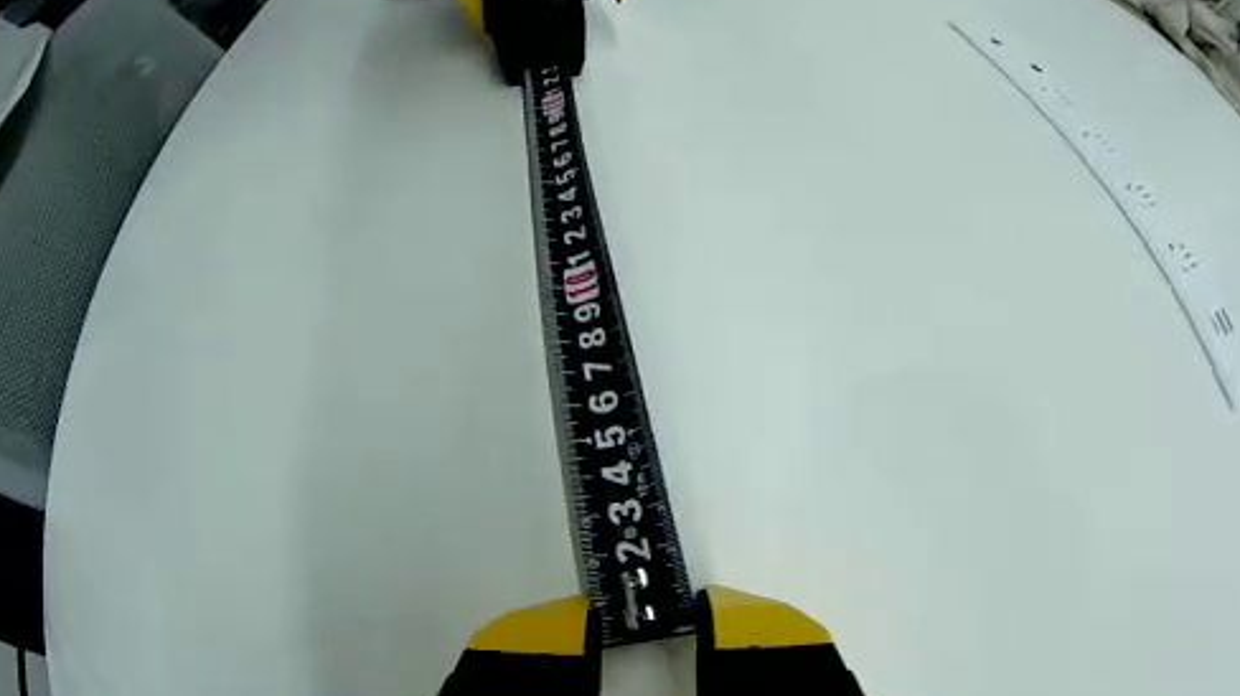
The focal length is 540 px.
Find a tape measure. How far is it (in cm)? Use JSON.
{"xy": [623, 527], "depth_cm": 12.1}
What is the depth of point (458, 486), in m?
0.143
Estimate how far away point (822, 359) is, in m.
0.161
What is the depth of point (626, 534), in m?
0.120
